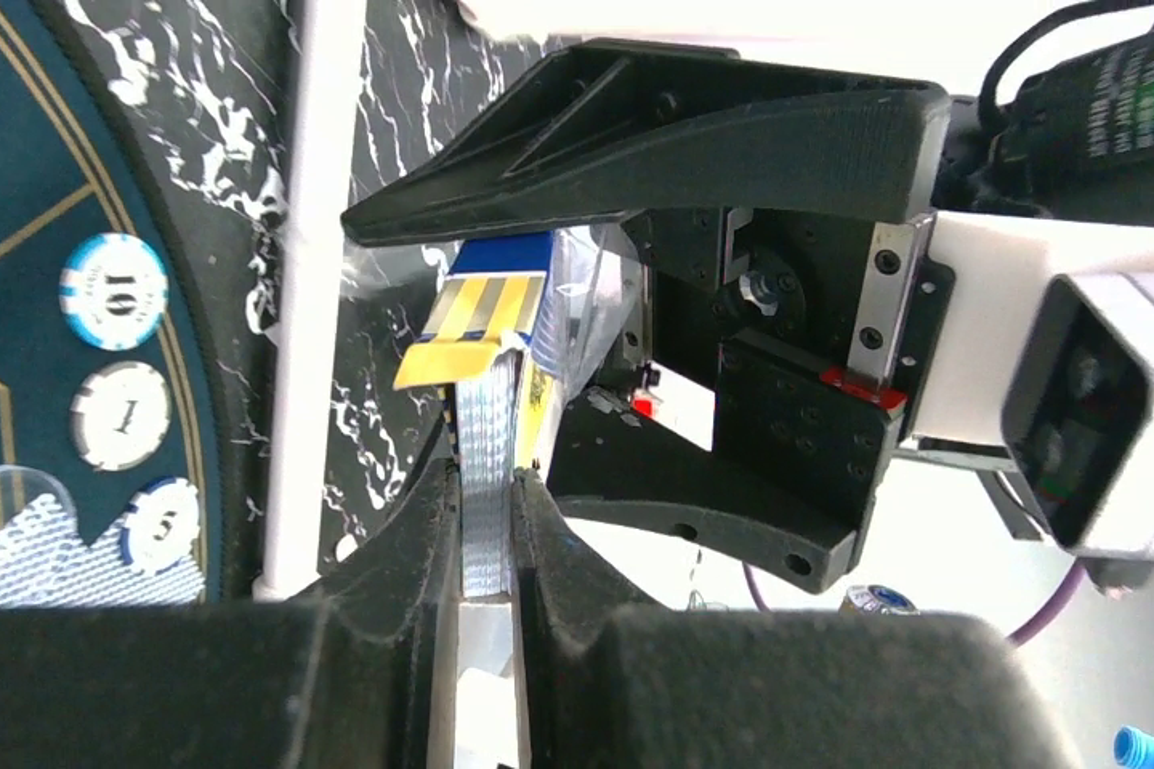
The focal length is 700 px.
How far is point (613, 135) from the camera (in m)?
0.169
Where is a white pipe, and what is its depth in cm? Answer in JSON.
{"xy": [316, 119], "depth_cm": 30.0}
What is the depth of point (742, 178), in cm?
13.7
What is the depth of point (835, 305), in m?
0.173
